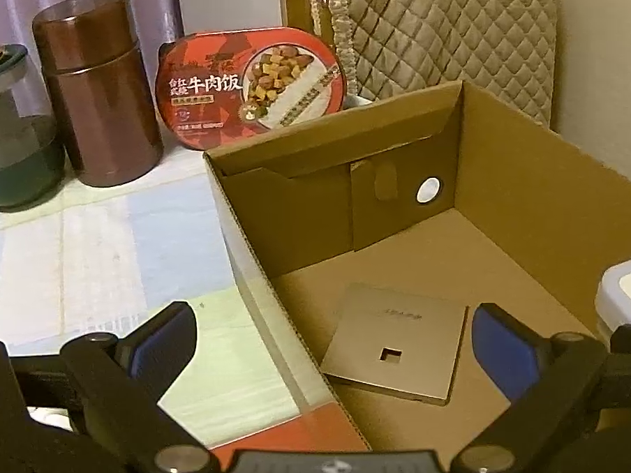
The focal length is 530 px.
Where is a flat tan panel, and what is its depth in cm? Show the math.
Pixel: (396, 344)
Edge pixels: (334, 330), (457, 354)
Span in pixels = √((457 − 334)² + (354 − 330)²) = 125 px
True span ≈ 8.6 cm
Depth = focal length × true span ÷ span in pixels = 530 × 8.6 ÷ 125 = 36.5 cm
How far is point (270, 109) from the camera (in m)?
0.558
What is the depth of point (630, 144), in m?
0.792
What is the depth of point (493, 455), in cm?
6.1
